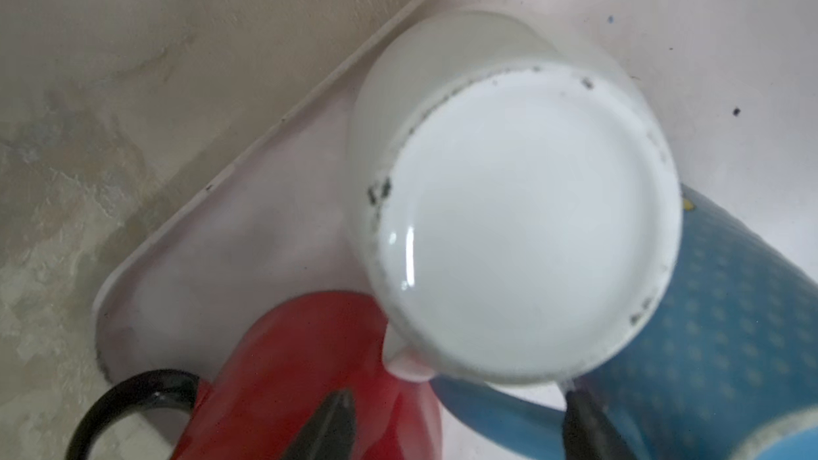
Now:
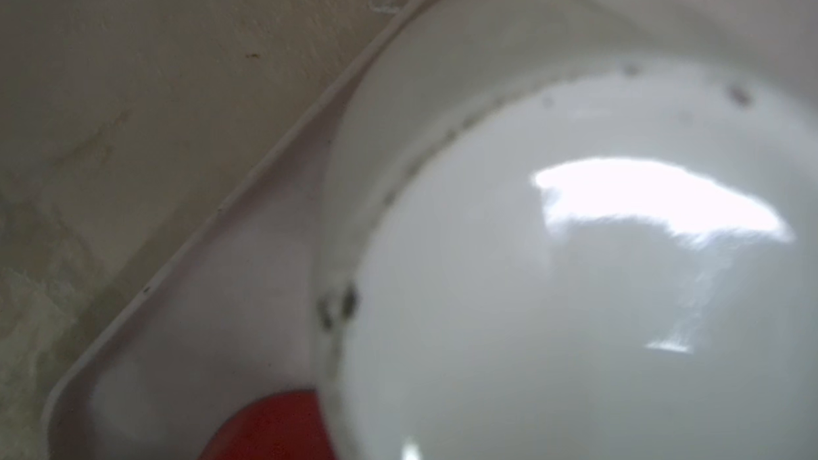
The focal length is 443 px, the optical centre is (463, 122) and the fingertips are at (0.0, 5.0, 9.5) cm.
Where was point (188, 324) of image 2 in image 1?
[232, 228]
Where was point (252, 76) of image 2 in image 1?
[310, 13]
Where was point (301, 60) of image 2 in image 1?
[355, 3]
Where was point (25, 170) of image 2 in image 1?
[89, 81]
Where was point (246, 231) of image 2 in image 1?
[297, 143]
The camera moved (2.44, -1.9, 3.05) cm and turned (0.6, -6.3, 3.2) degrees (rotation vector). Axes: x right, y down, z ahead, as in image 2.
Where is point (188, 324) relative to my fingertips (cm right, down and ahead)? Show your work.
In image 1: (232, 228)
Lens distortion: small
Without the rotation = (232, 228) rotated by (-0.6, 6.3, -3.2) degrees = (296, 239)
Parallax in x = 296 - 188 = 108 px
Pixels from centre = 296 - 463 = -167 px
Depth = (focal length · move right - pixels from centre · move ahead) / parallax = (443 · 2.44 - (-167) · 3.05) / 108 = (1080.92 - (-509.35)) / 108 = 1590.27 / 108 = 14.7 cm
Right of the camera ≈ -9.1 cm
Down from the camera ≈ 6.3 cm
From the fingertips = (right, down, depth) - fingertips = (-9.1, 6.3, 14.7) - (0.0, 5.0, 9.5) = (-9.1, 1.3, 5.2) cm
Between the fingers? no
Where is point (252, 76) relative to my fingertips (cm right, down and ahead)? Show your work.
In image 1: (310, 13)
Lens distortion: small
Without the rotation = (310, 13) rotated by (-0.6, 6.3, -3.2) degrees = (358, 28)
Parallax in x = 358 - 252 = 106 px
Pixels from centre = 358 - 463 = -105 px
Depth = (focal length · move right - pixels from centre · move ahead) / parallax = (443 · 2.44 - (-105) · 3.05) / 106 = (1080.92 - (-320.25)) / 106 = 1401.17 / 106 = 13.2 cm
Right of the camera = (x - centre x) · depth / focal length = (252 - 463) · 13.2 / 443 = -6.3 cm
Down from the camera = (y - centre y) · depth / focal length = (76 - 122) · 13.2 / 443 = -1.4 cm
From the fingertips = (right, down, depth) - fingertips = (-6.3, -1.4, 13.2) - (0.0, 5.0, 9.5) = (-6.3, -6.4, 3.7) cm
Between the fingers? no
